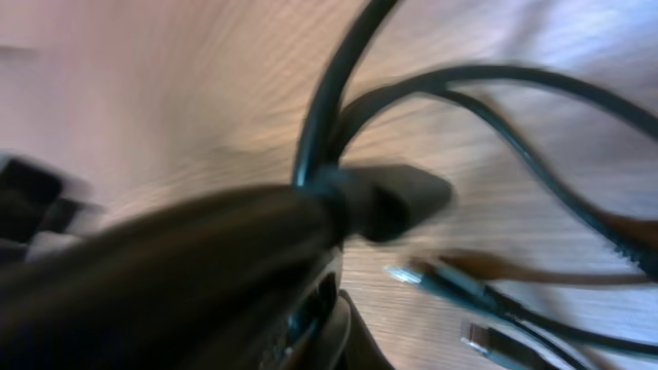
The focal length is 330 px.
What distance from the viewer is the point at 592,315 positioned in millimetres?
125

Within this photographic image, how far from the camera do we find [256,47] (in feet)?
0.71

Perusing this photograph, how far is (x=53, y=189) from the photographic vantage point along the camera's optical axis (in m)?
0.18

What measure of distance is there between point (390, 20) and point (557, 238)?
11.7 cm

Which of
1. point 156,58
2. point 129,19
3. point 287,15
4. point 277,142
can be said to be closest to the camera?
point 287,15

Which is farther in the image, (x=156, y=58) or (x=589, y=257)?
(x=156, y=58)

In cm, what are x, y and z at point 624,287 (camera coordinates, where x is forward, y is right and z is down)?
(11.7, 10.5, 3.7)

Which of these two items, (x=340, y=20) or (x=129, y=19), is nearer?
(x=340, y=20)

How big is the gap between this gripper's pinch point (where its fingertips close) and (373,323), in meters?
0.12

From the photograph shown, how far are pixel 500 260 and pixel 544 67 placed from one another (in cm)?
7.9

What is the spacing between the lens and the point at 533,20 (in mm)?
117

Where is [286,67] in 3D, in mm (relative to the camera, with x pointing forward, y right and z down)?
(204, -24, -71)

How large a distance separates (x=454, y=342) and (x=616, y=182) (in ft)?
0.34

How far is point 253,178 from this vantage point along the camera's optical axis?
254 millimetres

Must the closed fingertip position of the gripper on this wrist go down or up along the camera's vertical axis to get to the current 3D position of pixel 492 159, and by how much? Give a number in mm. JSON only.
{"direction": "up", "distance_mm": 44}

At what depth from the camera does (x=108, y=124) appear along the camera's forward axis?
46.2cm

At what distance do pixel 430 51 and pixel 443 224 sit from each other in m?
0.08

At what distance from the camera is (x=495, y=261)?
5.72 inches

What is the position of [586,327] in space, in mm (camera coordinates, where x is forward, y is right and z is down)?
(127, 100, 56)

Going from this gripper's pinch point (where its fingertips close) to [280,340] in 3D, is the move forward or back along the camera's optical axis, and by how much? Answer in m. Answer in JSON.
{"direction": "back", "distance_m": 0.034}

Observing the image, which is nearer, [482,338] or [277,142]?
[482,338]

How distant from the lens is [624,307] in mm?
118

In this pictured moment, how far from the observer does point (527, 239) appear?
134 mm

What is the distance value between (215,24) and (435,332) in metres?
0.25

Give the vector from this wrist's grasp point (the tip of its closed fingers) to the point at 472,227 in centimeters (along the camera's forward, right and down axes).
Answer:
(5.4, 6.6, -1.5)

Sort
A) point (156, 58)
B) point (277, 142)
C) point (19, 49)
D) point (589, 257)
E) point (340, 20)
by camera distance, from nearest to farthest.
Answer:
point (589, 257)
point (340, 20)
point (277, 142)
point (156, 58)
point (19, 49)

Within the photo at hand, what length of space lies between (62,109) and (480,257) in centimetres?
76.8
